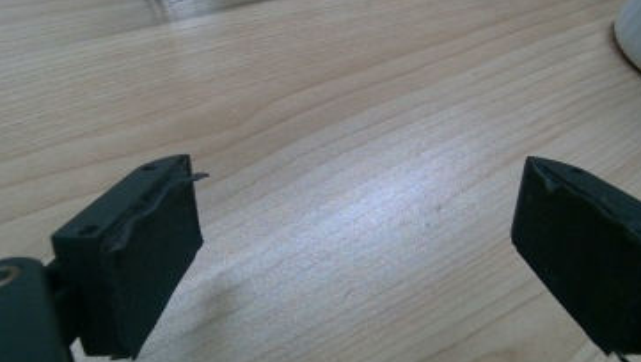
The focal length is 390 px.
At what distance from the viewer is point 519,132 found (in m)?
0.176

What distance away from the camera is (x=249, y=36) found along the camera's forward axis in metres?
0.188

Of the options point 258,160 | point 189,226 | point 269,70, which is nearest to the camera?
point 189,226

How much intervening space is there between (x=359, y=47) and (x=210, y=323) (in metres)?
0.144

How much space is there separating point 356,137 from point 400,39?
0.234ft

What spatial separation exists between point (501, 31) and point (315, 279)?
17.9 centimetres

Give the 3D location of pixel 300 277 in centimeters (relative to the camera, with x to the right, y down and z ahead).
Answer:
(-0.7, 3.3, 13.1)

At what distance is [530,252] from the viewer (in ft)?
0.309

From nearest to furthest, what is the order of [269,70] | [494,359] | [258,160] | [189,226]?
[189,226]
[494,359]
[258,160]
[269,70]

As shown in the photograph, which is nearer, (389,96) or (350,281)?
(350,281)

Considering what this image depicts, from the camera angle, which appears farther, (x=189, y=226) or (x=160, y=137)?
(x=160, y=137)

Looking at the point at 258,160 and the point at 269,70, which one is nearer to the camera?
the point at 258,160

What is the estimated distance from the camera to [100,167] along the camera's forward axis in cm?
14.4

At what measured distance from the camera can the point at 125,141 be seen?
15.1 centimetres

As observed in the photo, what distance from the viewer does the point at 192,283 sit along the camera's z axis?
127 mm

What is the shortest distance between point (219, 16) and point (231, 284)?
13.5 centimetres

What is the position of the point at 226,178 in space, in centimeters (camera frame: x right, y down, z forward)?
(-3.6, -0.1, 14.8)

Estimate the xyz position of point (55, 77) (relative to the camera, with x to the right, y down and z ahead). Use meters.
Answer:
(-0.110, -0.043, 0.163)

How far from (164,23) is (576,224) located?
18.7cm

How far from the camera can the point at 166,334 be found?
4.66 inches

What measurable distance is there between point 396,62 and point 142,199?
0.487 ft

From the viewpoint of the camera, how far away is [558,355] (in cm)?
12.6

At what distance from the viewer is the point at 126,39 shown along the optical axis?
0.583 feet
